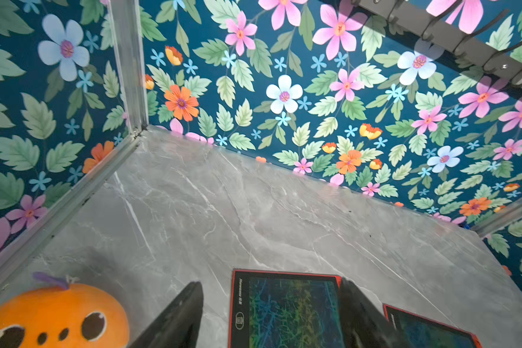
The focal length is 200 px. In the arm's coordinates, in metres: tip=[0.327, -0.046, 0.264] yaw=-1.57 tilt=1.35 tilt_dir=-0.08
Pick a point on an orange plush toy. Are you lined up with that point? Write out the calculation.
Orange plush toy: pixel (58, 316)
Going straight down, the gripper lands: below the picture
Gap right in the picture ≈ -0.152 m
Gap up in the picture ≈ 0.019 m
Picture right, in the arm's axes = (cos(yaw), sin(yaw)) = (cos(-1.57), sin(-1.57)) = (0.001, -1.000)
Picture up, in the arm's axes = (-sin(yaw), cos(yaw)) = (1.000, 0.001)
Move = gap right · picture right + gap up · picture up = -0.152 · (0.001, -1.000) + 0.019 · (1.000, 0.001) = (0.019, 0.152) m
Target = tip + move = (0.327, -0.046) + (0.019, 0.152) = (0.346, 0.106) m
Length of the move = √(0.019² + 0.152²) = 0.153 m
Lined up (within 0.02 m)? 0.153 ≥ 0.02, so no
